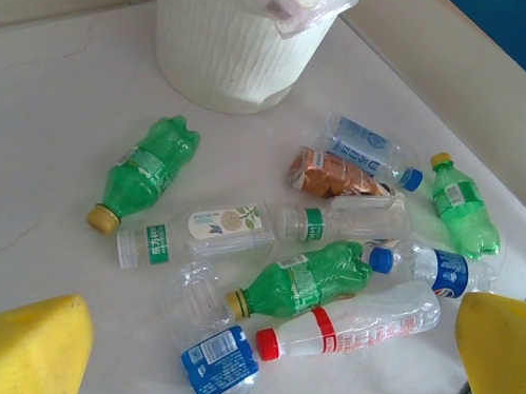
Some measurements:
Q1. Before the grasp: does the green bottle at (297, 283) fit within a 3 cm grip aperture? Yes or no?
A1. No

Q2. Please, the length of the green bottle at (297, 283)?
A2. 15.3 cm

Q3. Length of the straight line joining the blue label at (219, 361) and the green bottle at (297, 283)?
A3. 11.1 cm

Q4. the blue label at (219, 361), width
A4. 5.9 cm

